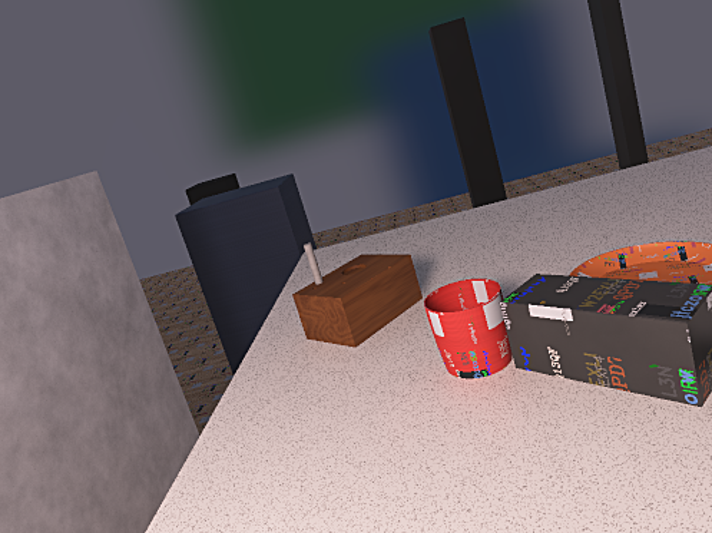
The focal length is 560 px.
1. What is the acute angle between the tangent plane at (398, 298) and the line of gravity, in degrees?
0 deg
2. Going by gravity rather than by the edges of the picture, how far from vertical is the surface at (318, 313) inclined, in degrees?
0 deg
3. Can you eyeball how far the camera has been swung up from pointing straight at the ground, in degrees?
73 deg
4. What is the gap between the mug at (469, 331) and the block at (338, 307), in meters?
0.108 meters
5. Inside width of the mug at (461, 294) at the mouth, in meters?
0.069 meters
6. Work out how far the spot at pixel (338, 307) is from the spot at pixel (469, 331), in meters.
0.185 meters
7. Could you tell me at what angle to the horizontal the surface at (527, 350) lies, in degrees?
90 deg
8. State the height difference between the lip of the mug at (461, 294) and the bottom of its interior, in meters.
0.062 meters
